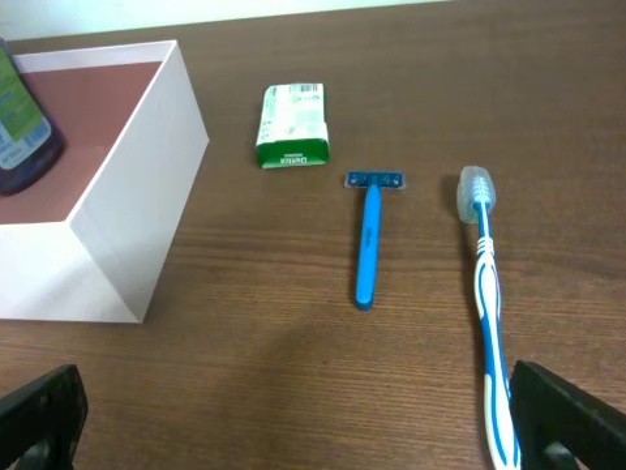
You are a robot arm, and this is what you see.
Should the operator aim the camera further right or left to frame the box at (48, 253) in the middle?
Left
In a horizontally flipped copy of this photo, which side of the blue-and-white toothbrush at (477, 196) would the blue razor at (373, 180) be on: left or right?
Right
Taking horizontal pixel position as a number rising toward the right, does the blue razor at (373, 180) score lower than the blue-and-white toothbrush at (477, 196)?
Yes
